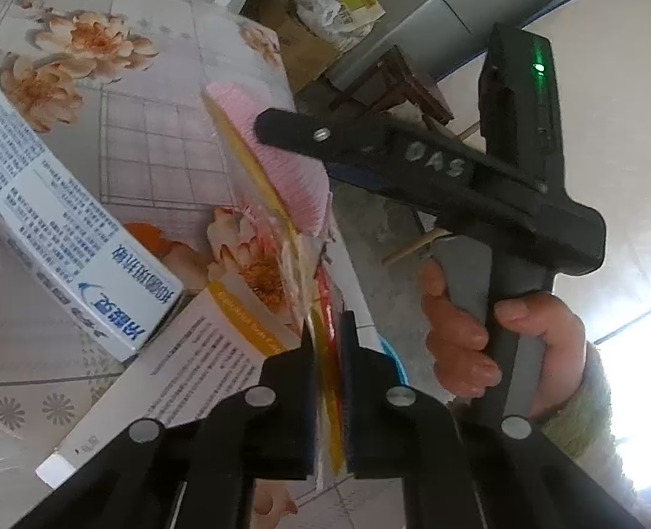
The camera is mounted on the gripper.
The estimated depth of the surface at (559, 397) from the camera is 16.3 centimetres.
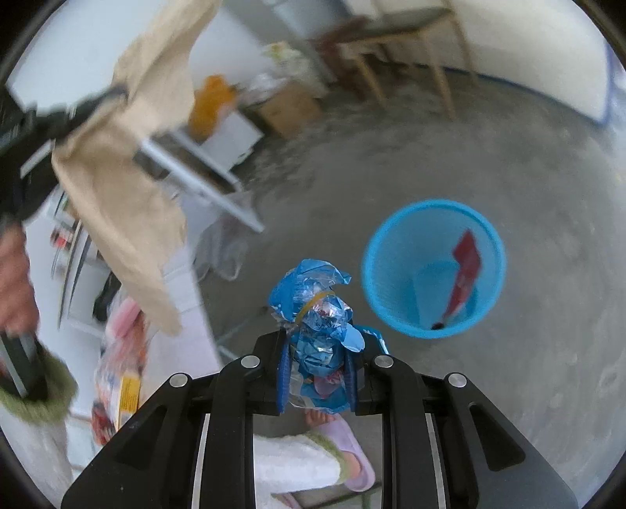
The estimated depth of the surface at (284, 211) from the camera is 101.1 centimetres.
